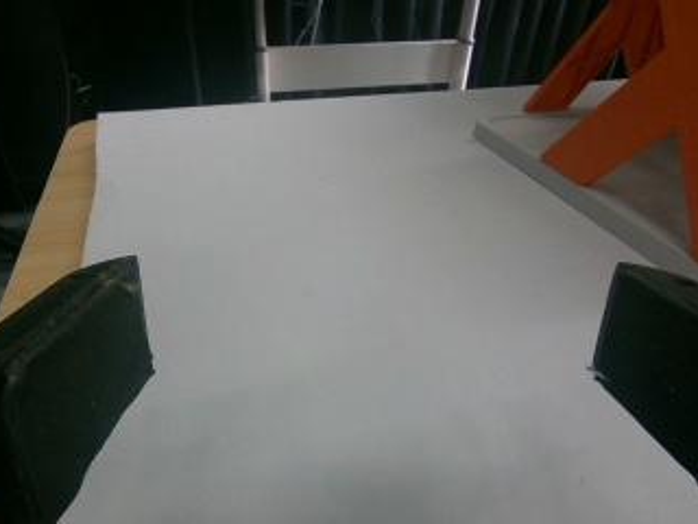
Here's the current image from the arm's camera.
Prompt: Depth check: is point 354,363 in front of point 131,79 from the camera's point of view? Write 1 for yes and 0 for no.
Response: 1

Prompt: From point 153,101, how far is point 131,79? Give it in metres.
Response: about 0.092 m

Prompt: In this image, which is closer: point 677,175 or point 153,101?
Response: point 677,175

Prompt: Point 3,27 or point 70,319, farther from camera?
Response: point 3,27

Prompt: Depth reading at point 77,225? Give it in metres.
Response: about 0.272 m

